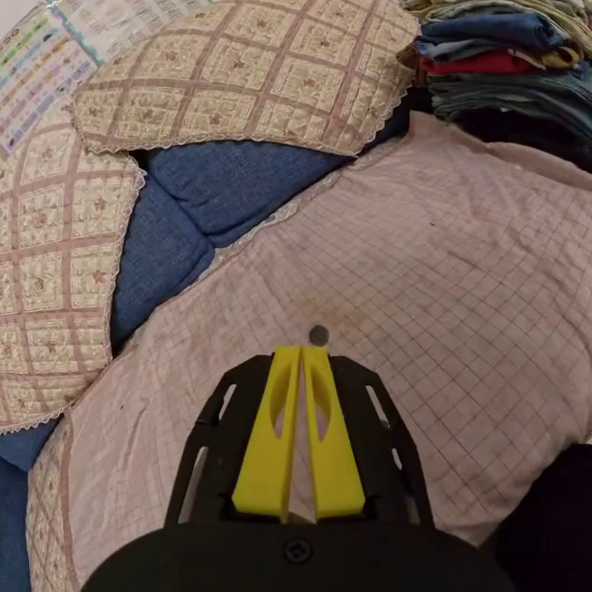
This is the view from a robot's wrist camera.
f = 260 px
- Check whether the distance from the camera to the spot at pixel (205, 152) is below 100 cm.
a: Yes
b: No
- a
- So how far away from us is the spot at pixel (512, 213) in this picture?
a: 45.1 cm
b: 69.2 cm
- a
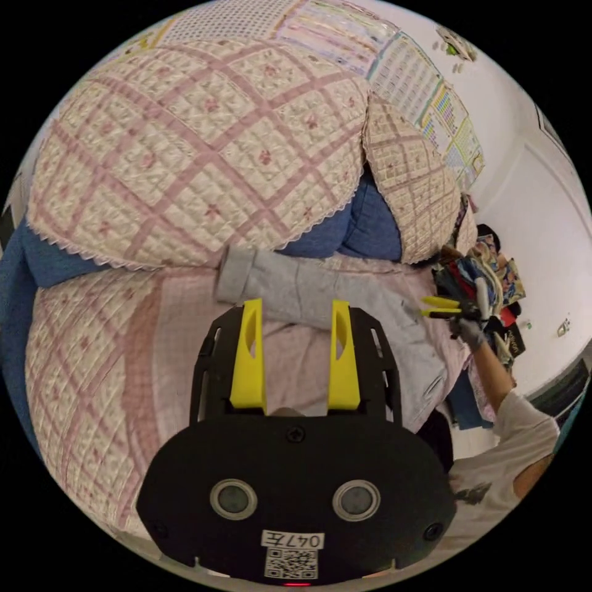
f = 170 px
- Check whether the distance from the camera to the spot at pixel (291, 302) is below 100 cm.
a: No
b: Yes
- b
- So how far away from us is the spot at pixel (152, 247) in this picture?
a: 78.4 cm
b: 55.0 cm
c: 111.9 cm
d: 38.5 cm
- d
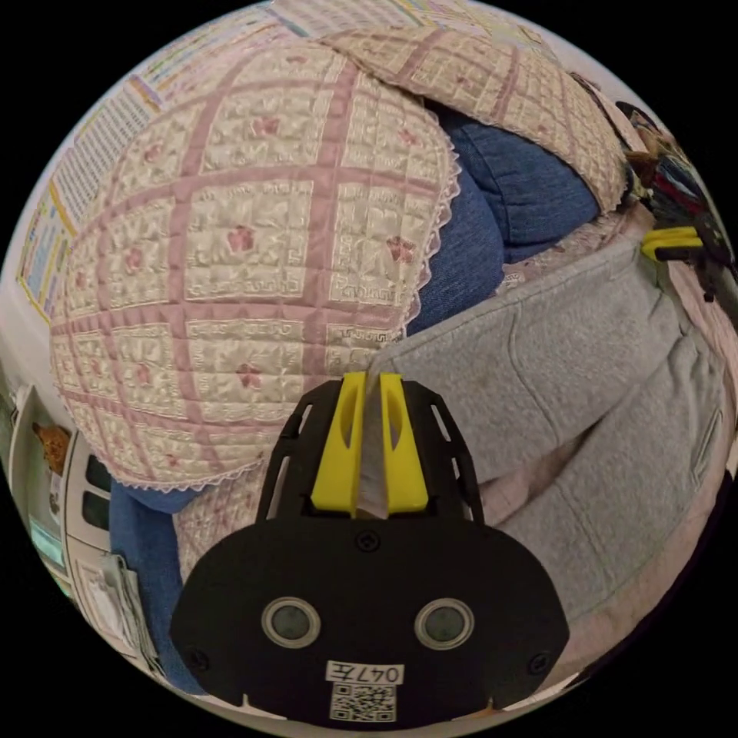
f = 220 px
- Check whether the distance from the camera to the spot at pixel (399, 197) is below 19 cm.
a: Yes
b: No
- b
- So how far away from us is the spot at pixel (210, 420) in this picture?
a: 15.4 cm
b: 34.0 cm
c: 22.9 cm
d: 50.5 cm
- b
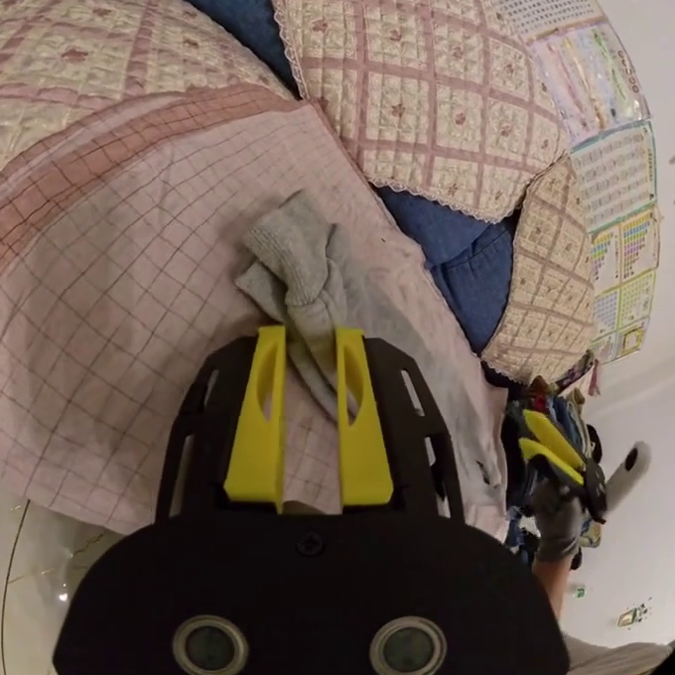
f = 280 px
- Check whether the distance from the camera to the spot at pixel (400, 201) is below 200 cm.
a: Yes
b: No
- a
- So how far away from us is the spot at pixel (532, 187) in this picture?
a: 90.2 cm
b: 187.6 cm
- a
